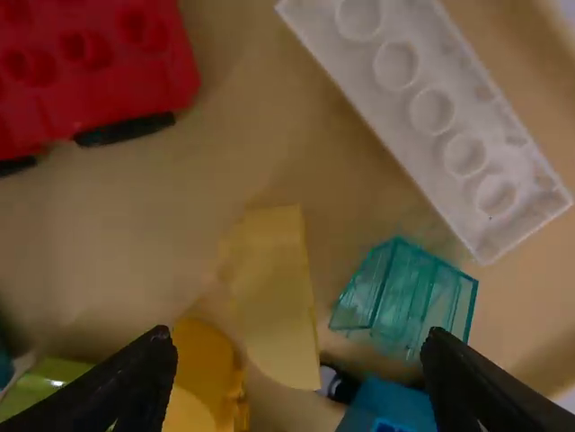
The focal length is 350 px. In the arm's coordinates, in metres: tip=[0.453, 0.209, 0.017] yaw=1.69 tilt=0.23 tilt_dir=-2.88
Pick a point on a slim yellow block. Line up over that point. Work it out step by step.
Slim yellow block: pixel (274, 301)
Going straight down, the gripper lands at: (297, 340)
Offset right in the picture ≈ -0.007 m
Offset up in the picture ≈ 0.012 m
Picture right, in the arm's axes = (cos(yaw), sin(yaw)) = (cos(1.69), sin(1.69)) = (-0.119, 0.993)
Picture up, in the arm's axes = (-sin(yaw), cos(yaw)) = (-0.993, -0.119)
Move = offset right · picture right + offset up · picture up = -0.007 · (-0.119, 0.993) + 0.012 · (-0.993, -0.119) = (-0.011, -0.008) m
Target = tip + move = (0.453, 0.209) + (-0.011, -0.008) = (0.442, 0.201) m
Length of the move = √((-0.011)² + (-0.008)²) = 0.014 m
Lined up before moving (within 0.02 m)? 0.014 < 0.02, so yes
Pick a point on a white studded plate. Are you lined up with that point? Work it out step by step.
White studded plate: pixel (431, 112)
Going straight down, the gripper lands at: (297, 340)
Offset right in the picture ≈ 0.038 m
Offset up in the picture ≈ 0.062 m
Picture right, in the arm's axes = (cos(yaw), sin(yaw)) = (cos(1.69), sin(1.69)) = (-0.119, 0.993)
Picture up, in the arm's axes = (-sin(yaw), cos(yaw)) = (-0.993, -0.119)
Move = offset right · picture right + offset up · picture up = 0.038 · (-0.119, 0.993) + 0.062 · (-0.993, -0.119) = (-0.066, 0.030) m
Target = tip + move = (0.453, 0.209) + (-0.066, 0.030) = (0.387, 0.239) m
Length of the move = √((-0.066)² + 0.030²) = 0.072 m
Lined up (within 0.02 m)? 0.072 ≥ 0.02, so no
